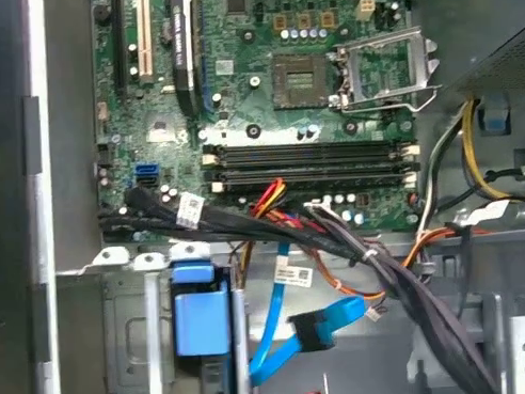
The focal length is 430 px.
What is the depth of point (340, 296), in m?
0.338
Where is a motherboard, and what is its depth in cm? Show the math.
Pixel: (228, 93)
Opposite edges: (96, 112), (411, 112)
Span in pixels = 411 - 96 = 315 px
Actual span ≈ 24.1 cm
Depth = focal length · actual span / span in pixels = 430 · 24.1 / 315 = 32.9 cm
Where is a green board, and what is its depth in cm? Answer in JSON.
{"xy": [242, 45], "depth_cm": 32.6}
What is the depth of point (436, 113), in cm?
33.5
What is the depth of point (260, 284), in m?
0.336
